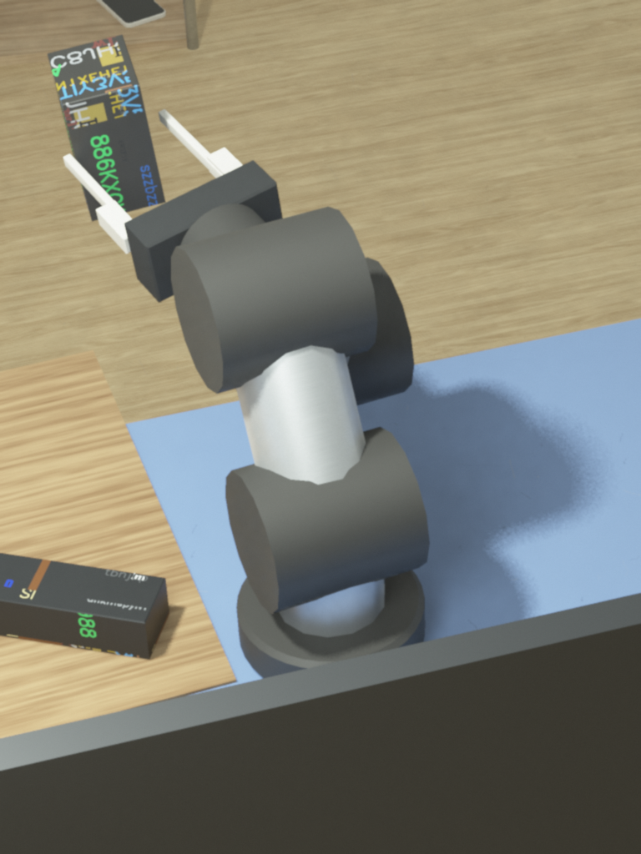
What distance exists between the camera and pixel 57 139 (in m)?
3.32

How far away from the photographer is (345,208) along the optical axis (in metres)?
3.16

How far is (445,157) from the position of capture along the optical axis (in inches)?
127.82

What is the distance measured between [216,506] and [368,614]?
20.8 centimetres

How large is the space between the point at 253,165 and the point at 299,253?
0.27 meters

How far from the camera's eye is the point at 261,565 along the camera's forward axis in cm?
157.0

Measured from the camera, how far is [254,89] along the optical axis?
3405 millimetres

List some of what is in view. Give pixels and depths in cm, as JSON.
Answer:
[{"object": "box", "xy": [108, 123], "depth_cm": 184.0}]

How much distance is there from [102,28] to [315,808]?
2525 millimetres

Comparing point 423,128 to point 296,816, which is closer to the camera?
point 296,816

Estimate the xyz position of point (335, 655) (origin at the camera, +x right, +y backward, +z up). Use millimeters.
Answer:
(10, -1599, -156)

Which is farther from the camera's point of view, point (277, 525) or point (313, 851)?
point (277, 525)

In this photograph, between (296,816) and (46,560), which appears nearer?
(296,816)

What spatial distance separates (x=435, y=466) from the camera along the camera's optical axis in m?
1.80

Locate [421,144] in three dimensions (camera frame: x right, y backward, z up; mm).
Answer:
(141, -3274, 395)

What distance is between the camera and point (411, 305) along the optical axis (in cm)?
298.5

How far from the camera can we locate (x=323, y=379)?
154.6 centimetres

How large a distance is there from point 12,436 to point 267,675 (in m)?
0.34
